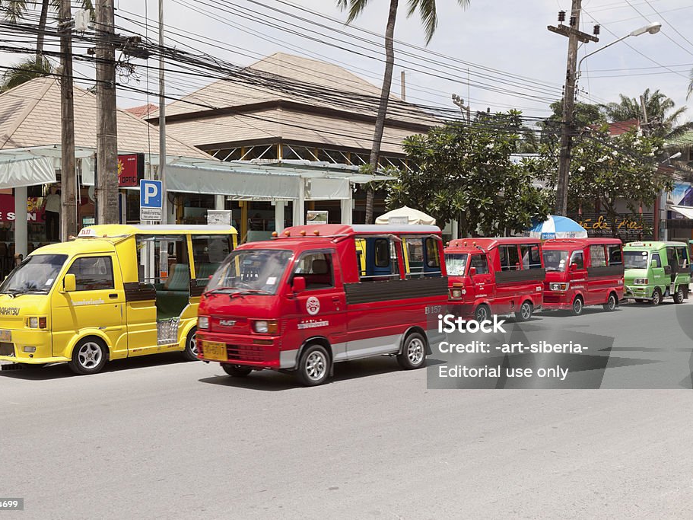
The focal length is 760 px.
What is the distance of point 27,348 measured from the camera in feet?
37.8

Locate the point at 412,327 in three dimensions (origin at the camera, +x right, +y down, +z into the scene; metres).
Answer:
(1.07, 1.09, 12.30)

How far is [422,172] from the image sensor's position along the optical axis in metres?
25.7

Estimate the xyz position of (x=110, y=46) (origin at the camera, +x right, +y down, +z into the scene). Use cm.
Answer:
(-494, -448, 1606)

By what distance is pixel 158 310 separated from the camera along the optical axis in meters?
13.4

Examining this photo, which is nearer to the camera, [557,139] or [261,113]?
[261,113]

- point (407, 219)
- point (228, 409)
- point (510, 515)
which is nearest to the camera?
point (510, 515)

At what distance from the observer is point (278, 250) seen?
1087 centimetres

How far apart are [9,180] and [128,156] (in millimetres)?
4316

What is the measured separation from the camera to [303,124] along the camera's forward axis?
102 feet

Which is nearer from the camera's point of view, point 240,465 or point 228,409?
point 240,465

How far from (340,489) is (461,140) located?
68.2ft

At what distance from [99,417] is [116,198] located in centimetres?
801

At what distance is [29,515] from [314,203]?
28112mm

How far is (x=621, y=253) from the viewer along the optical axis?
24.2 metres

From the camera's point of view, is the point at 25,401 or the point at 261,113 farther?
the point at 261,113

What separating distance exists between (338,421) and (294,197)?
16.4m

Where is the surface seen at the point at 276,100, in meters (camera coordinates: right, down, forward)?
(-2.83, -6.43, 30.94)

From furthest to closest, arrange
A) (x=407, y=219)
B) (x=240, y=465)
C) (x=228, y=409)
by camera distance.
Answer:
(x=407, y=219) → (x=228, y=409) → (x=240, y=465)

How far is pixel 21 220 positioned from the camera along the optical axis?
74.6ft

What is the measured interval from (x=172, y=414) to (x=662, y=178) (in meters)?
35.2

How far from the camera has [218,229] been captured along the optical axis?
13.8 metres

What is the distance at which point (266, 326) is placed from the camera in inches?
406
